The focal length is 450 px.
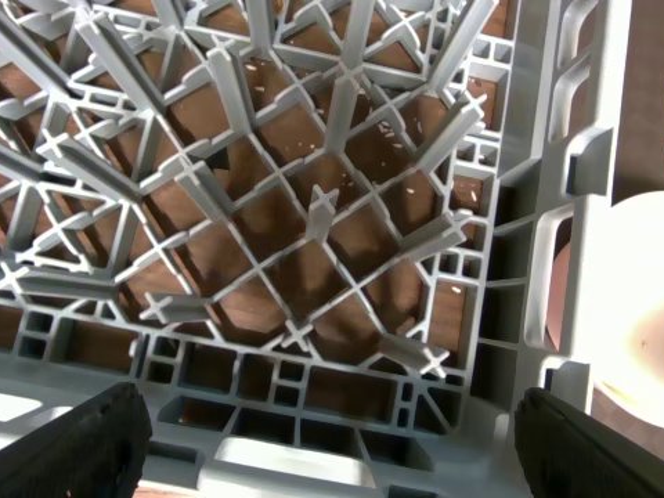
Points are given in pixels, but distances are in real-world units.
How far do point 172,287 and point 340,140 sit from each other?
0.409 ft

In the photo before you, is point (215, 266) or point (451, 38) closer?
point (451, 38)

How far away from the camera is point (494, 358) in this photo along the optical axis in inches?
9.22

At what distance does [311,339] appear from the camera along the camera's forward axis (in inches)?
9.99

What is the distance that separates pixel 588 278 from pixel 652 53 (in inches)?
8.64

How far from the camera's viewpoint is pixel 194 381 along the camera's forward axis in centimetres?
24.4

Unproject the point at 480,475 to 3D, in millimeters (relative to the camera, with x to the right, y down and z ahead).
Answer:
(65, 99, 195)

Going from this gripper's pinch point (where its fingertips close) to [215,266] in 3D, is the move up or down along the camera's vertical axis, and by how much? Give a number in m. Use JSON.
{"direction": "up", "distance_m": 0.024}

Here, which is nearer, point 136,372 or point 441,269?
point 136,372

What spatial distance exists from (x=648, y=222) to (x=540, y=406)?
186mm

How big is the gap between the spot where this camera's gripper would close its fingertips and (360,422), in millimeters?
158

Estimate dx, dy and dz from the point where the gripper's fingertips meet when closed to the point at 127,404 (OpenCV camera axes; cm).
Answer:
(-4.0, -0.2, -0.5)

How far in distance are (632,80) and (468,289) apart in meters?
0.18

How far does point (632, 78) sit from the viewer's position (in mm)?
292

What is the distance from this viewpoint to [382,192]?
26.7cm

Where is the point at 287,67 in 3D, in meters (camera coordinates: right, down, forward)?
(-0.027, -0.107, 0.265)

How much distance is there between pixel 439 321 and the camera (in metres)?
0.26

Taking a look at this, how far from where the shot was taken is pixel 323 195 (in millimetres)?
176

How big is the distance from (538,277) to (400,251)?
7.6 centimetres

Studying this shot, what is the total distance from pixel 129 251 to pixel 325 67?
15.6 centimetres

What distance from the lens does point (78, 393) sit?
0.658ft

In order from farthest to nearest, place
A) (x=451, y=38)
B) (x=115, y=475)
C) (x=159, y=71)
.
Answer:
1. (x=159, y=71)
2. (x=451, y=38)
3. (x=115, y=475)

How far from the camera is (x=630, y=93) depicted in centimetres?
29.0

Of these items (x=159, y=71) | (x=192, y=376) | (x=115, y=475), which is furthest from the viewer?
(x=159, y=71)

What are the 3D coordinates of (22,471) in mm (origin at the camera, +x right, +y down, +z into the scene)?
(-42, 30, 61)

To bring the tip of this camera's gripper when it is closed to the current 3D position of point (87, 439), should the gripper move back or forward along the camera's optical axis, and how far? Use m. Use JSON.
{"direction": "back", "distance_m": 0.020}
